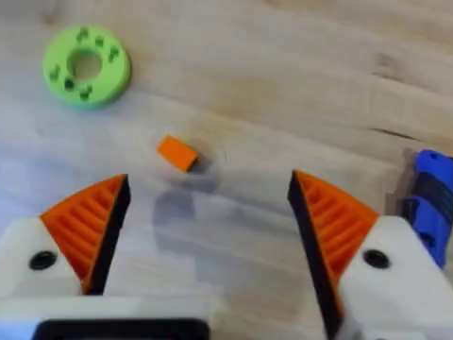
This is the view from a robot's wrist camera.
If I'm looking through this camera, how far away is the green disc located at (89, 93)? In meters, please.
about 0.365 m

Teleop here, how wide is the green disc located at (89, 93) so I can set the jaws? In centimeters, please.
about 9.1 cm

